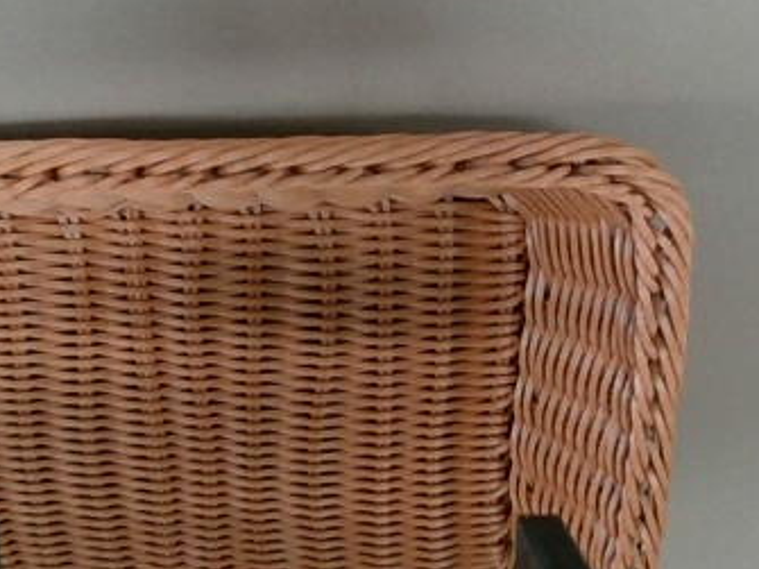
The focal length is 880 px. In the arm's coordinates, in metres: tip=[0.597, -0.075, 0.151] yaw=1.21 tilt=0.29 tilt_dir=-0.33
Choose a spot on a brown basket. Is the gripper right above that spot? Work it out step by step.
Brown basket: at (254, 386)
Spot straight below the gripper: (280, 226)
Gap right in the image ≈ -0.011 m
Gap up in the image ≈ -0.063 m
Image right, in the arm's axes = (cos(yaw), sin(yaw)) = (cos(1.21), sin(1.21)) = (0.353, 0.936)
Image up, in the arm's axes = (-sin(yaw), cos(yaw)) = (-0.936, 0.353)
Move = gap right · image right + gap up · image up = -0.011 · (0.353, 0.936) + (-0.063) · (-0.936, 0.353) = (0.055, -0.033) m
Target = tip + move = (0.597, -0.075) + (0.055, -0.033) = (0.652, -0.108) m
Length of the move = √(0.055² + (-0.033)²) = 0.064 m
Lined up (within 0.02 m)? 0.064 ≥ 0.02, so no
